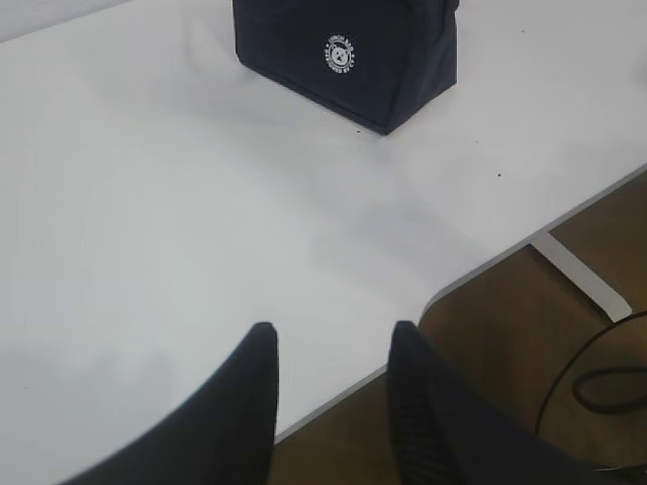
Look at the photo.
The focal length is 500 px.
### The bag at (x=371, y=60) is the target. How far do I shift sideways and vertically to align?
3.7 centimeters right; 5.5 centimeters up

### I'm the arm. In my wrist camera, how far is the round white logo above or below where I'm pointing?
6.2 centimeters up

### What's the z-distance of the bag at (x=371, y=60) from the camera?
44.4 centimeters

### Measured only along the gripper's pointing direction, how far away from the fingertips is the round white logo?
39.0 centimeters

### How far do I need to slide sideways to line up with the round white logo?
1.0 centimeters right

